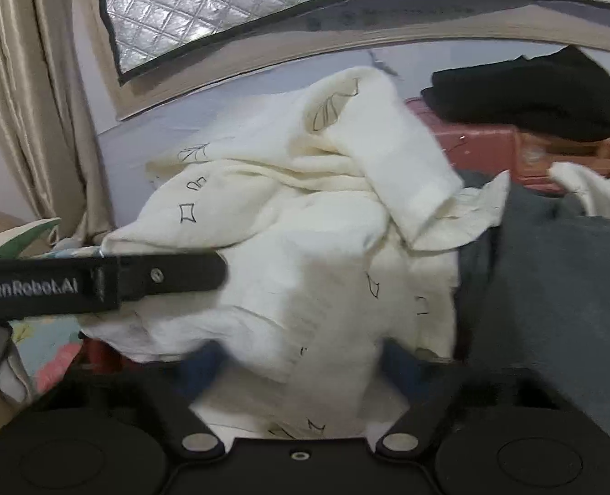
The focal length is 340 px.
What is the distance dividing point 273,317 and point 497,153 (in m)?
0.355

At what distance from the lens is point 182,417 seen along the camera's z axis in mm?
61

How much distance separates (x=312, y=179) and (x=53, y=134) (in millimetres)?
840

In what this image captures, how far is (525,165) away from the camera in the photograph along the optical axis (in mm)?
344

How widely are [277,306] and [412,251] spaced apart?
0.082m

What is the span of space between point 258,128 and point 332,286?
0.335 ft

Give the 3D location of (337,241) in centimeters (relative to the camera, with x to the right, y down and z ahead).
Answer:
(1.5, -0.3, 15.3)

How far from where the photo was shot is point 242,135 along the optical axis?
0.186m

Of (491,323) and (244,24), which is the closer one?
(491,323)

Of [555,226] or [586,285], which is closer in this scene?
[586,285]

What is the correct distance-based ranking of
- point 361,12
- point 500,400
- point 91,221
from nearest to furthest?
point 500,400, point 361,12, point 91,221

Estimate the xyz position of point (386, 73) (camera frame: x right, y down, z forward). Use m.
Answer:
(0.159, -0.343, 0.590)

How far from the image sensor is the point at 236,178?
0.170 metres

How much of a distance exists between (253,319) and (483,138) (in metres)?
0.355

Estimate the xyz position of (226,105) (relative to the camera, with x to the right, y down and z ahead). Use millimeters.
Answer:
(-168, -311, 680)

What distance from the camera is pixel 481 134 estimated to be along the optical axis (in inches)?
13.71

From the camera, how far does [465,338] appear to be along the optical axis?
0.541 ft

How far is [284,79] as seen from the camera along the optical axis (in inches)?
24.88

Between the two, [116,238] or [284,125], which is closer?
[116,238]

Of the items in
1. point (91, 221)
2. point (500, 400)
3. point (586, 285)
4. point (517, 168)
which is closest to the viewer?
point (500, 400)

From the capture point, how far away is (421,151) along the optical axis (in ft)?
0.572

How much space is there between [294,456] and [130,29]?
83.9 centimetres

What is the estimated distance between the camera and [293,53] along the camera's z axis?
599 mm
